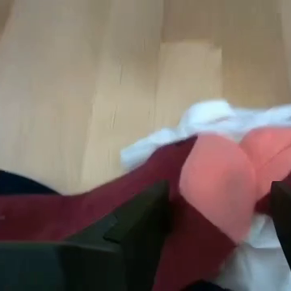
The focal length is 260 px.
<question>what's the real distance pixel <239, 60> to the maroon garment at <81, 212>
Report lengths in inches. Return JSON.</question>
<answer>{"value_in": 5.8}</answer>
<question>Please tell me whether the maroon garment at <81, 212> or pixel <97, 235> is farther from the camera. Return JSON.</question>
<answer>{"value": "maroon garment at <81, 212>"}</answer>
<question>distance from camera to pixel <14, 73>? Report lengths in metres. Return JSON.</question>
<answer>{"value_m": 0.226}</answer>
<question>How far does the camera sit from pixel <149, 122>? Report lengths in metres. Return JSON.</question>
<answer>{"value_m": 0.182}</answer>
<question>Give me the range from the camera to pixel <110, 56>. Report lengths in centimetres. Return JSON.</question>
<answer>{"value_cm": 21.2}</answer>
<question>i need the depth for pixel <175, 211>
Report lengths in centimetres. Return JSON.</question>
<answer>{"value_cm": 10.0}</answer>
